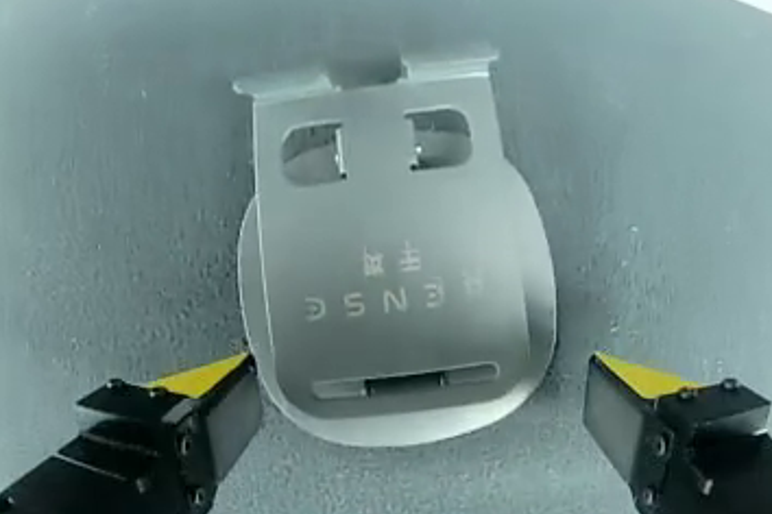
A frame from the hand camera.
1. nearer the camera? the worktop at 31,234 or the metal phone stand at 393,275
metal phone stand
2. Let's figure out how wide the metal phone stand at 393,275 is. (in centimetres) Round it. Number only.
9
